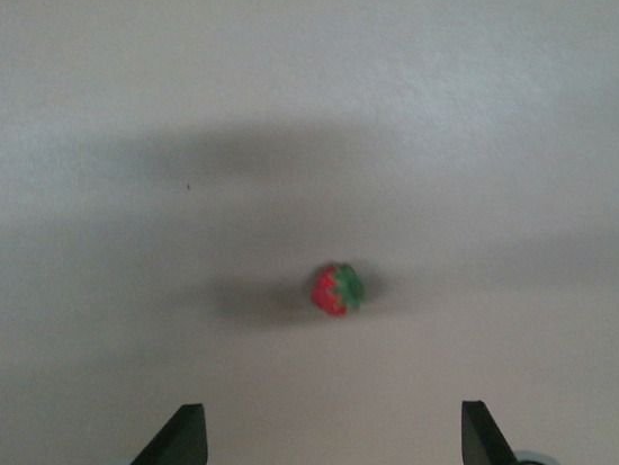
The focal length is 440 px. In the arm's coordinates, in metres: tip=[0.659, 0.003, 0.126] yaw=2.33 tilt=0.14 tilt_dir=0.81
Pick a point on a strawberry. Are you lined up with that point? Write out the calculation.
Strawberry: at (339, 291)
Spot straight below the gripper: (342, 302)
Gap right in the image ≈ -0.002 m
Gap up in the image ≈ 0.006 m
Image right, in the arm's axes = (cos(yaw), sin(yaw)) = (cos(2.33), sin(2.33)) = (-0.688, 0.725)
Image up, in the arm's axes = (-sin(yaw), cos(yaw)) = (-0.725, -0.688)
Move = gap right × image right + gap up × image up = -0.002 × (-0.688, 0.725) + 0.006 × (-0.725, -0.688) = (-0.003, -0.006) m
New position = tip + move = (0.659, 0.003) + (-0.003, -0.006) = (0.656, -0.003) m
Length of the move = √((-0.003)² + (-0.006)²) = 0.007 m
Lined up (within 0.02 m)? 0.007 < 0.02, so yes
